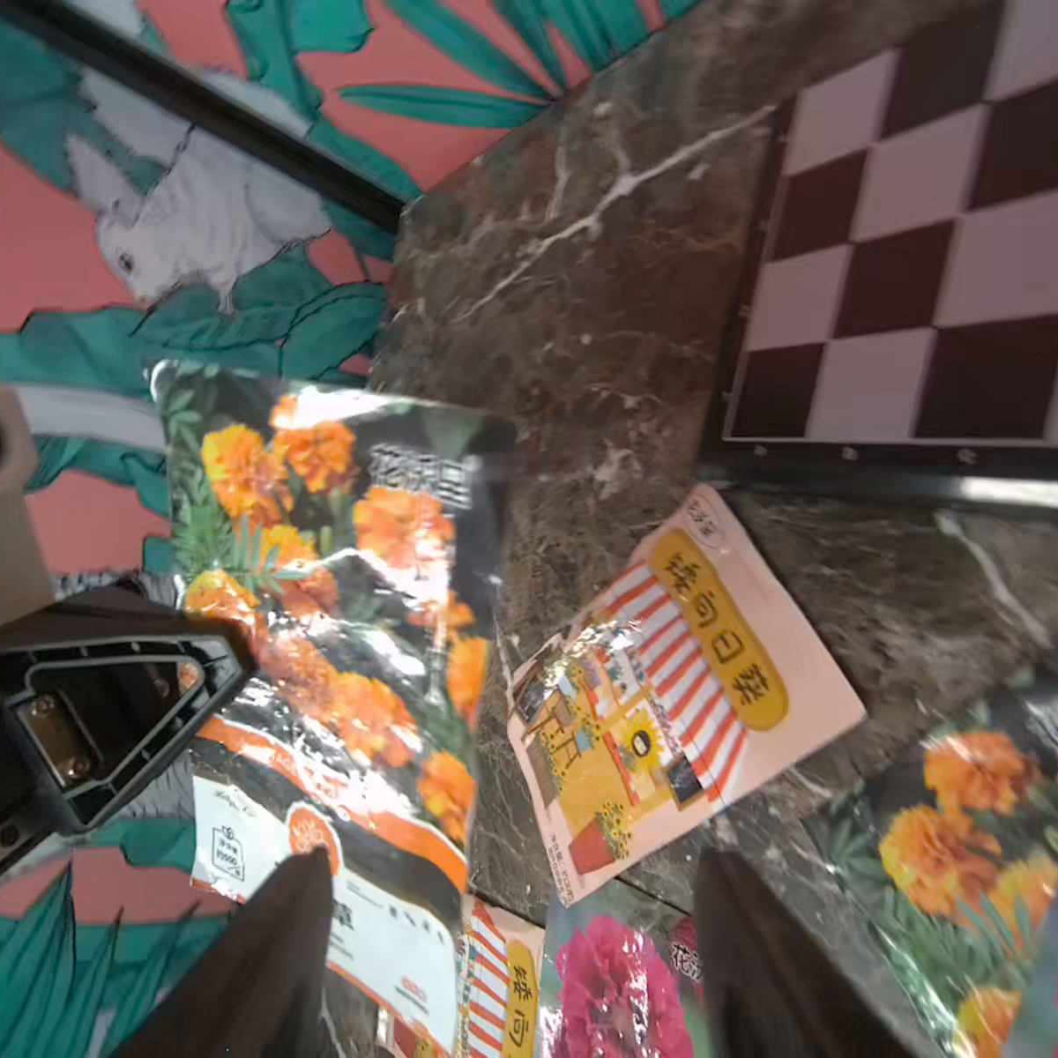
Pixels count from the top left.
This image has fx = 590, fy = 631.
200 millimeters wide hole, the packet at column 687, row 689 pass or not
Reply YES or NO.
=> YES
How far does the packet at column 687, row 689 lie from the point of view of this shot?
=> Around 255 millimeters
